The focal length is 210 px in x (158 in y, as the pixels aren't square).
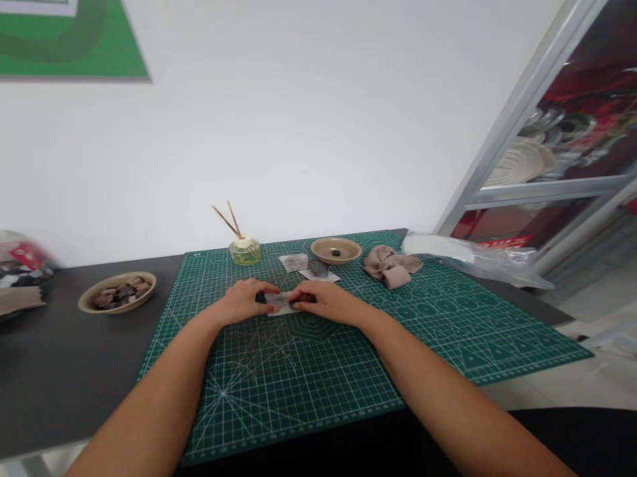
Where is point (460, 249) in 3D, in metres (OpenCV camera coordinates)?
(0.302, 0.031, 0.507)

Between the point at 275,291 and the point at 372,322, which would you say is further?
the point at 275,291

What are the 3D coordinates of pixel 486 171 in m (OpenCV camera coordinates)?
(0.424, -0.230, 0.613)

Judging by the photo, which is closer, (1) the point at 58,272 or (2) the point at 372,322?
(2) the point at 372,322

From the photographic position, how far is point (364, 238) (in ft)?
2.027

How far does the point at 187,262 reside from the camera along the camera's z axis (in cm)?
45.3

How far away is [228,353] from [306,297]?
0.517 ft

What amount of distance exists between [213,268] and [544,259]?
140.5 centimetres

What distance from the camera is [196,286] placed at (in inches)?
15.08

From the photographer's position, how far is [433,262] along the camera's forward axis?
0.517m

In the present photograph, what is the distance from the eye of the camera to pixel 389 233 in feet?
2.165

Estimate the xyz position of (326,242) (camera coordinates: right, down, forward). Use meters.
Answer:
(0.015, 0.014, 0.497)

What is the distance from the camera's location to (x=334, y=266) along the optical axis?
0.479m

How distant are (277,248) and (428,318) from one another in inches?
14.20

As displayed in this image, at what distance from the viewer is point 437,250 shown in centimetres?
50.8

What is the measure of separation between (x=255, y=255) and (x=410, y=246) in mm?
378

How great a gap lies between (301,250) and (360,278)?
173 millimetres

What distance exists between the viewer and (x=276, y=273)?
0.442 meters

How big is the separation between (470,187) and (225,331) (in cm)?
75.2

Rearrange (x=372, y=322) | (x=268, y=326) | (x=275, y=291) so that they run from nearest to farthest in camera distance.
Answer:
(x=372, y=322), (x=268, y=326), (x=275, y=291)

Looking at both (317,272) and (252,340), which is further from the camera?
(317,272)

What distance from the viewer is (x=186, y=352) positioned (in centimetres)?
21.4

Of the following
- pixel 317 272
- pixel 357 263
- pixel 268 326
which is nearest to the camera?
pixel 268 326
